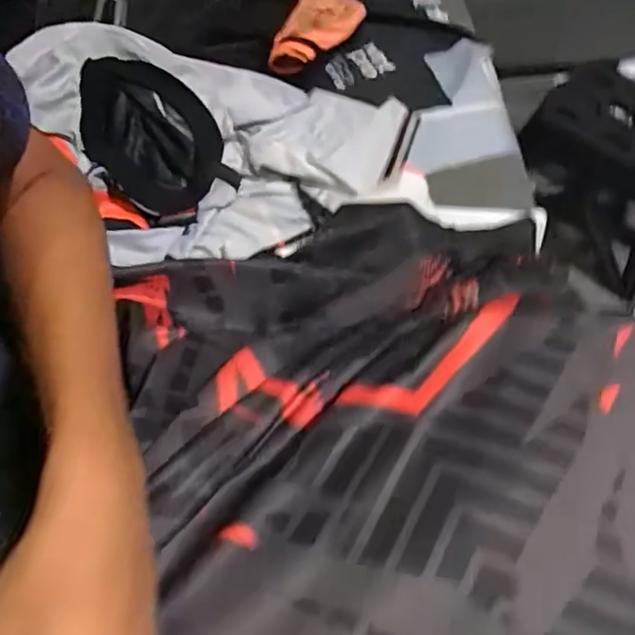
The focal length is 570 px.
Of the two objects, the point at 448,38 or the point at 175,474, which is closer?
the point at 175,474

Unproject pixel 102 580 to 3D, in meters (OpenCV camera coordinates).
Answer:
(-0.083, 0.101, 0.241)

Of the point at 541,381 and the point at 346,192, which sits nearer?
the point at 541,381

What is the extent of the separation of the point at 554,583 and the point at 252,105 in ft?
1.763

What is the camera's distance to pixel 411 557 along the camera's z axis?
31.8cm

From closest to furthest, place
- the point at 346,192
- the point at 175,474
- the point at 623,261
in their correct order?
the point at 175,474
the point at 346,192
the point at 623,261

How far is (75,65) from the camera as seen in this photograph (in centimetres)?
60.5

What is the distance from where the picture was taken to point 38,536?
246 mm

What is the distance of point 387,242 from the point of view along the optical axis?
51.3cm

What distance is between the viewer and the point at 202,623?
30.3 centimetres

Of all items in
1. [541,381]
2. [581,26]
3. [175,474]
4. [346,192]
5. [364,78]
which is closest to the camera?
[175,474]

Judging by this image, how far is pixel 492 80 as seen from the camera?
0.664m

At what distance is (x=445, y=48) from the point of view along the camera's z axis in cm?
70.3

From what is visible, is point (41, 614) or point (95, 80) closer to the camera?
point (41, 614)

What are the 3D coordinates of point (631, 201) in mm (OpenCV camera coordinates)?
(569, -213, 978)

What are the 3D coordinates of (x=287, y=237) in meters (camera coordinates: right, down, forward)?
(-0.029, -0.086, 0.580)

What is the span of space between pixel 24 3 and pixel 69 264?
0.592 m

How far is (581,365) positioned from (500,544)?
124 millimetres

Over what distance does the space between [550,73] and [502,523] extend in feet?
3.950

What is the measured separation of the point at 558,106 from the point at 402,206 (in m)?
0.609

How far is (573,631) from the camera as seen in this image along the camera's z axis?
0.997ft

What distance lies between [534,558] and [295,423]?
153mm

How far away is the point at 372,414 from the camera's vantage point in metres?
0.344
